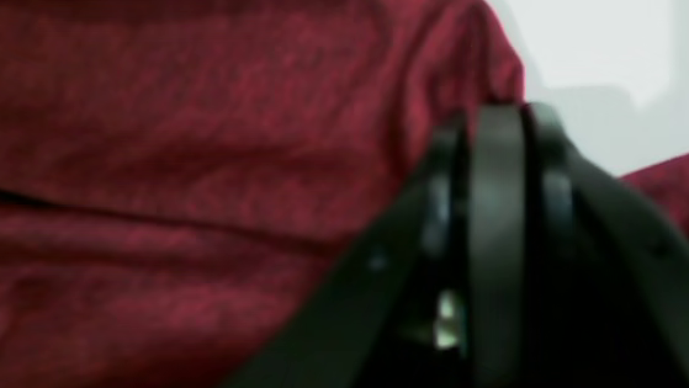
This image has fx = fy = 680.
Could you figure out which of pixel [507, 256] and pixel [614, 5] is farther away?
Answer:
Pixel [614, 5].
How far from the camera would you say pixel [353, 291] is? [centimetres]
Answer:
About 7.8 cm.
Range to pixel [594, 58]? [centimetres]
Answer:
About 13.7 cm.
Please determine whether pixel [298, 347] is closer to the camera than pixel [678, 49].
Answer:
Yes.
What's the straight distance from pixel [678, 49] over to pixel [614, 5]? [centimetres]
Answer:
About 1.7 cm.
